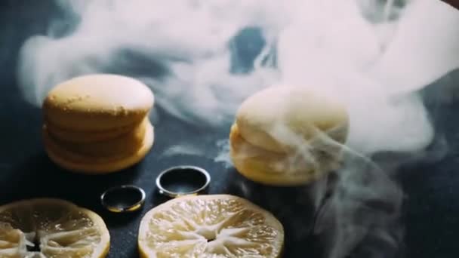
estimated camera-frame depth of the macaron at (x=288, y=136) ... 368 mm
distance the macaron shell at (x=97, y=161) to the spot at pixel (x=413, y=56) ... 162 mm
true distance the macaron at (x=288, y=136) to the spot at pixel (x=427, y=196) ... 59 mm
